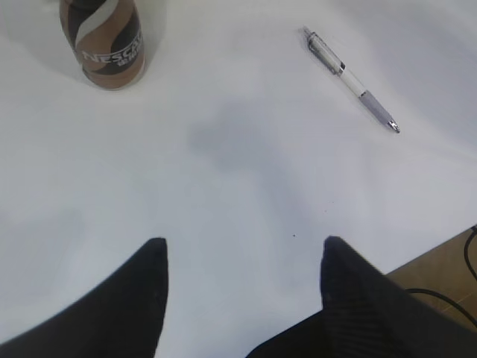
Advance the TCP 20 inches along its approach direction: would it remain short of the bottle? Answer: No.
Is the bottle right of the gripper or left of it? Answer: Left.
